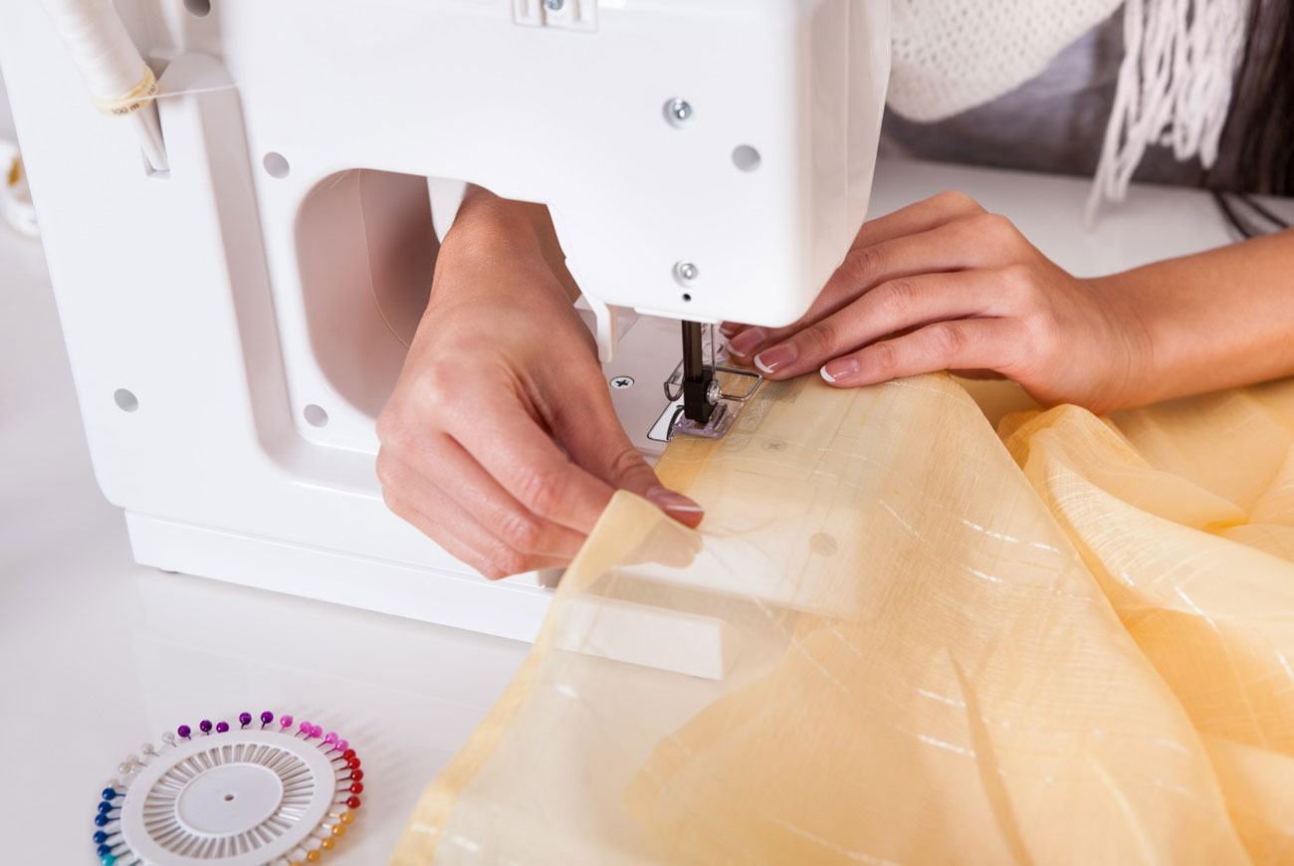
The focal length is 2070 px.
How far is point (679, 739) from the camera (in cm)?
63.3
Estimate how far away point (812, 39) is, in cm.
63.9
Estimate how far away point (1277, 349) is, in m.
0.864
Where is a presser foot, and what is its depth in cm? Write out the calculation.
Pixel: (706, 387)
Edges: (704, 326), (708, 438)
Size in pixels = √((708 - 704)² + (438 - 326)²) = 112 px
Physical size ≈ 4.0 cm
Distance from the camera = focal length × physical size / size in pixels = 2070 × 4.0 / 112 = 73.9 cm
